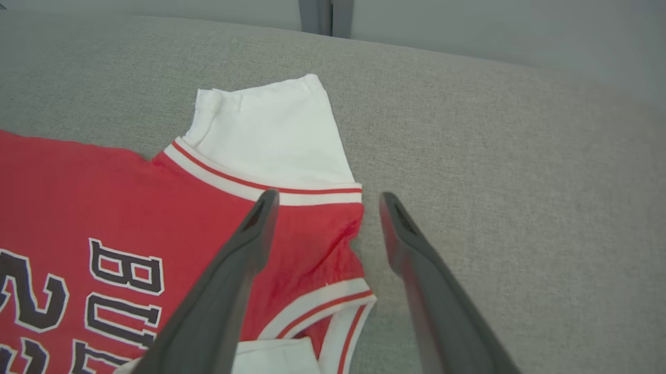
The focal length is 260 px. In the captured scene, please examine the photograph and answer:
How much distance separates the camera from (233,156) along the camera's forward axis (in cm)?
20.3

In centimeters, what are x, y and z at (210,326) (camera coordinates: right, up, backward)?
(-2.7, -3.2, -5.7)

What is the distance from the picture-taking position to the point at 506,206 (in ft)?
0.643

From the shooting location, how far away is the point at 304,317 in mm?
163

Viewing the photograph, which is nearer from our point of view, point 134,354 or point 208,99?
point 134,354

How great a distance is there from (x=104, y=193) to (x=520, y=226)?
32.5 cm

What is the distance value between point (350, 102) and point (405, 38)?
1.264ft

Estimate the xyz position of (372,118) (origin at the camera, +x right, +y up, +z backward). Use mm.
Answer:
(36, 58, -222)

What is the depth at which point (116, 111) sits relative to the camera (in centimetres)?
22.5

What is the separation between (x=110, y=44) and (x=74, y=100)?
0.080 metres

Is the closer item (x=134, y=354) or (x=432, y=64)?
(x=134, y=354)

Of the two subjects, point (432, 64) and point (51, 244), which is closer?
point (51, 244)

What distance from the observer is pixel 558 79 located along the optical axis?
25.1 cm

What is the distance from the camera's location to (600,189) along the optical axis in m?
0.204

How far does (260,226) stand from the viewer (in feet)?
0.276

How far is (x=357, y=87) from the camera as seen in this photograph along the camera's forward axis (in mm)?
236

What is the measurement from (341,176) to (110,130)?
0.208 metres

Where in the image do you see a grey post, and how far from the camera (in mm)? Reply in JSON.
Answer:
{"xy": [315, 15], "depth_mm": 508}
